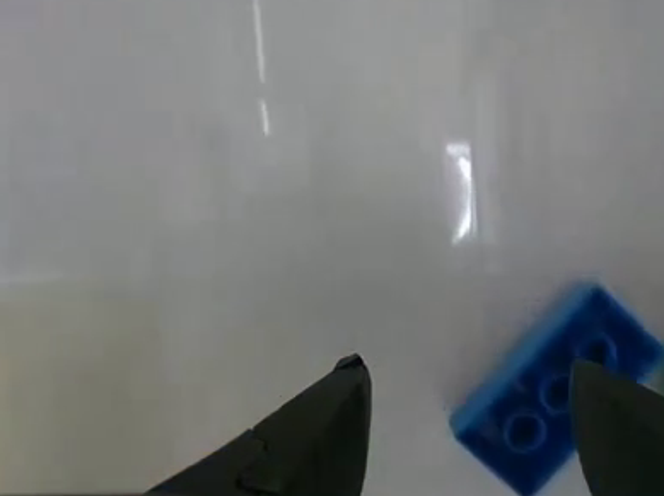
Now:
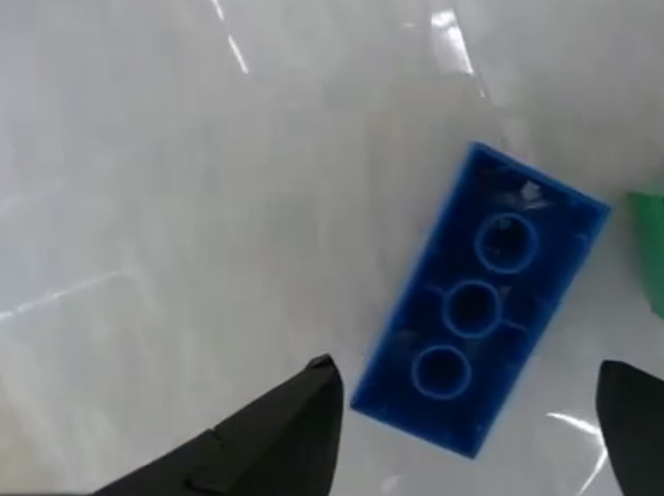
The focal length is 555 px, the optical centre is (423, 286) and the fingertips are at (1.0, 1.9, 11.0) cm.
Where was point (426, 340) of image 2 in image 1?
[520, 407]
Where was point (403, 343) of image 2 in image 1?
[505, 405]
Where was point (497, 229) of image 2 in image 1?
[591, 345]
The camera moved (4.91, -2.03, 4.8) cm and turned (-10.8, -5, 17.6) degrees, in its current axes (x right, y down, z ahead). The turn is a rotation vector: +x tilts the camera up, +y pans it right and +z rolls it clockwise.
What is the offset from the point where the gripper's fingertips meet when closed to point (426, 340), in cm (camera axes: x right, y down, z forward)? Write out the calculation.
In image 1: (520, 407)
Lens distortion: small
With the camera's turn undone = (520, 407) rotated by (10.8, 5, -17.6) degrees = (585, 261)
Disparity in x = 585 - 426 = 159 px
Pixels from centre = 585 - 423 = 162 px
Depth = (focal length * move right - pixels from centre * move ahead) / disparity = (555 * 4.91 - 162 * 4.8) / 159 = (2725.05 - 777.6) / 159 = 1947.45 / 159 = 12.2 cm
Right of the camera = (x - centre x) * depth / focal length = (426 - 423) * 12.2 / 555 = 0.1 cm
Down from the camera = (y - centre y) * depth / focal length = (340 - 286) * 12.2 / 555 = 1.2 cm
From the fingertips = (right, down, depth) - fingertips = (0.1, 1.2, 12.2) - (1.0, 1.9, 11.0) = (-0.9, -0.7, 1.2) cm
Would the fingertips close on that exact spot? no
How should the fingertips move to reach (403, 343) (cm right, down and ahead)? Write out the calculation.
In image 1: (505, 405)
Lens distortion: small
With the camera's turn undone = (505, 405) rotated by (10.8, 5, -17.6) degrees = (569, 264)
Disparity in x = 569 - 403 = 166 px
Pixels from centre = 569 - 423 = 146 px
Depth = (focal length * move right - pixels from centre * move ahead) / disparity = (555 * 4.91 - 146 * 4.8) / 166 = (2725.05 - 700.8) / 166 = 2024.25 / 166 = 12.2 cm
Right of the camera = (x - centre x) * depth / focal length = (403 - 423) * 12.2 / 555 = -0.4 cm
Down from the camera = (y - centre y) * depth / focal length = (343 - 286) * 12.2 / 555 = 1.3 cm
From the fingertips = (right, down, depth) - fingertips = (-0.4, 1.3, 12.2) - (1.0, 1.9, 11.0) = (-1.4, -0.6, 1.2) cm
Would the fingertips close on that exact spot? maybe
